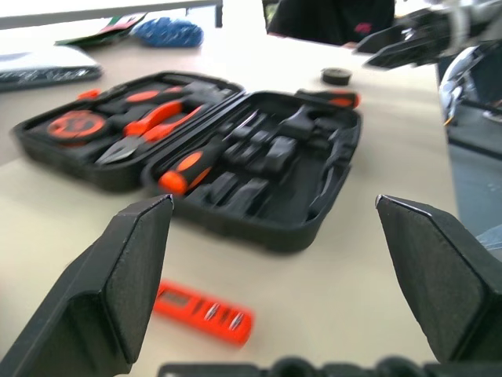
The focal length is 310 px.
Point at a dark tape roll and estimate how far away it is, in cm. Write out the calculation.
Pixel: (336, 75)
Edge pixels: (321, 75), (349, 78)
Span in the image = √((349 − 321)² + (78 − 75)²) = 28 px
Real span ≈ 4.9 cm
Distance from the camera = focal length × real span / span in the image = 310 × 4.9 / 28 = 54.2 cm
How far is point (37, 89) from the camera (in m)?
0.44
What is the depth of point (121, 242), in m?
0.07
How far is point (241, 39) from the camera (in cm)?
80.4
